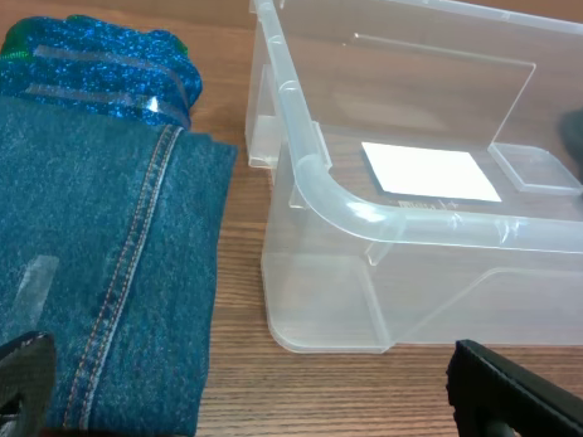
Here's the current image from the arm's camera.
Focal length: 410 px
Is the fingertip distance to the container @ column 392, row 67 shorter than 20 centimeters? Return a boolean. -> false
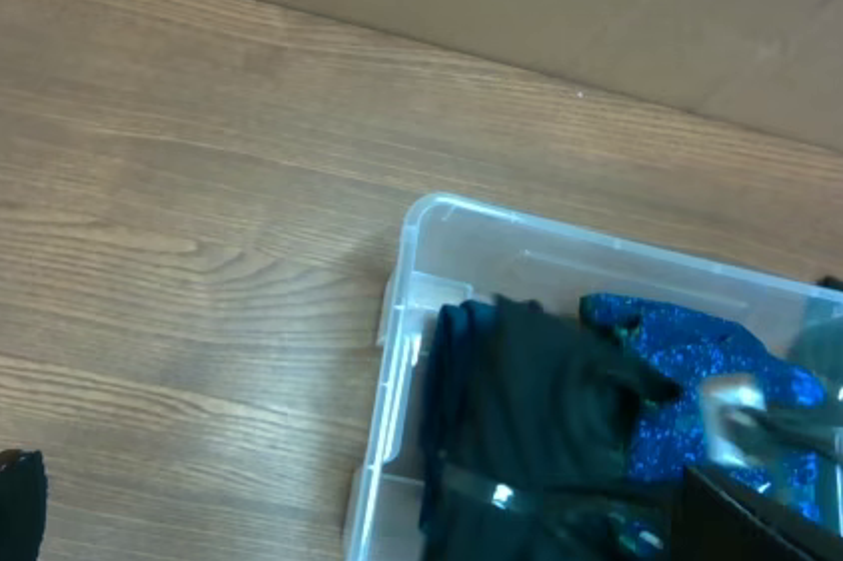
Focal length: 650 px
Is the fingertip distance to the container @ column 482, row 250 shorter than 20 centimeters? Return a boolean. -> false
